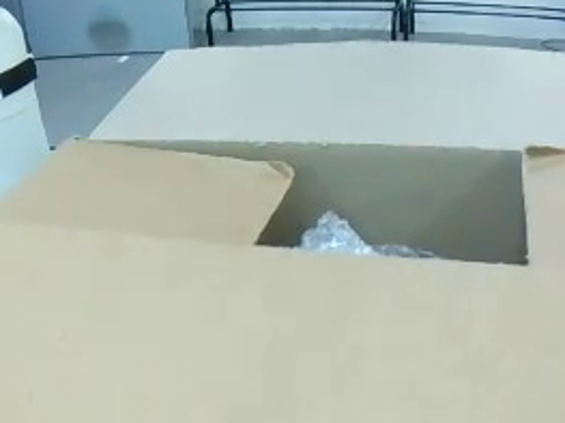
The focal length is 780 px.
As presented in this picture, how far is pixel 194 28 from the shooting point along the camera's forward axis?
394.0 cm

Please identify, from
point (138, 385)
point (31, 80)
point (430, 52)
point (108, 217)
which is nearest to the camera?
point (138, 385)

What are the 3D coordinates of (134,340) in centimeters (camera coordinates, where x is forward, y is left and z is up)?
(22.3, 4.4, -3.8)

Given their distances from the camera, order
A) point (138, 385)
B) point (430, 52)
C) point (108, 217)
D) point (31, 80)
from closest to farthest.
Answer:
point (138, 385) → point (108, 217) → point (430, 52) → point (31, 80)

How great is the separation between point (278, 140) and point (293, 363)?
6.99 inches

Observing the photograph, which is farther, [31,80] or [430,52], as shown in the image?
[31,80]

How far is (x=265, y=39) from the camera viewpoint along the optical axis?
4037mm

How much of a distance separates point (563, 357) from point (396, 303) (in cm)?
5.4

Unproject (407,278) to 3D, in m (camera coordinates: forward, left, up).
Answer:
(0.236, -0.039, -0.020)

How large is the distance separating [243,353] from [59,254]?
3.42 inches

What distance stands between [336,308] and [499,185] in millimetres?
157

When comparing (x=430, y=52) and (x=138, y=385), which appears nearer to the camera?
(x=138, y=385)

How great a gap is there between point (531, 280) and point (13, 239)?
0.604ft

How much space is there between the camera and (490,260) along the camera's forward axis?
14.90 inches

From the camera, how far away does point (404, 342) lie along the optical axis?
0.215m

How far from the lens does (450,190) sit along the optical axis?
0.364 m

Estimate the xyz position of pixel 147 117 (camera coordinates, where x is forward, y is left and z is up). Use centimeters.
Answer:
(40.9, 7.3, 5.2)

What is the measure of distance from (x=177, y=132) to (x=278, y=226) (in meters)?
0.071

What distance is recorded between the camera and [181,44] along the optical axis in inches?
153.66

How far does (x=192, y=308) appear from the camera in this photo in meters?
0.234

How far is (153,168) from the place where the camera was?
1.174 feet

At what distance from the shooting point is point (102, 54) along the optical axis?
3.998 meters

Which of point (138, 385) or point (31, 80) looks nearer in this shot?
point (138, 385)
